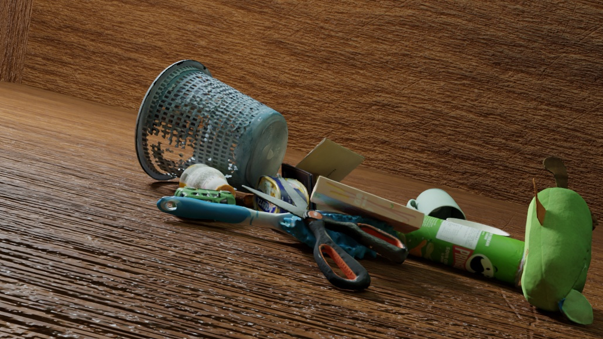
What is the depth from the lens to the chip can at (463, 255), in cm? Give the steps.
Edge pixels: (403, 234), (521, 269)
True span parallel to the image plane ≈ 19.3 cm
Apparent span = sqrt((521 - 403)^2 + (269 - 234)^2) = 123 px
Focal length ≈ 540 px
Distance from the camera = focal length * true span / apparent span = 540 * 19.3 / 123 = 84.7 cm
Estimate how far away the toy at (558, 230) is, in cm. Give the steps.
Edge pixels: (559, 158), (553, 312)
True span parallel to the image plane ≈ 21.6 cm
Apparent span = sqrt((559 - 553)^2 + (312 - 158)^2) = 154 px
Distance from the camera = focal length * true span / apparent span = 540 * 21.6 / 154 = 75.7 cm
